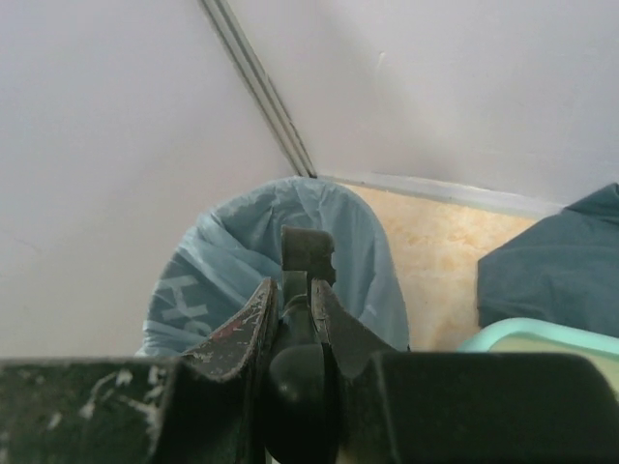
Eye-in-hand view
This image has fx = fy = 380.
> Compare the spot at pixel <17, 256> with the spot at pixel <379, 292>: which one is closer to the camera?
Going with the spot at pixel <379, 292>.
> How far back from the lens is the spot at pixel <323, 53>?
Somewhere near 594 mm.
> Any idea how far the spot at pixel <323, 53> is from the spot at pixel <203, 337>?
Around 461 mm, point to point.
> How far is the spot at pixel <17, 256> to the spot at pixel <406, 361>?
Somewhere around 603 mm.
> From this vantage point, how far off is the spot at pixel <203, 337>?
Close to 388 mm.
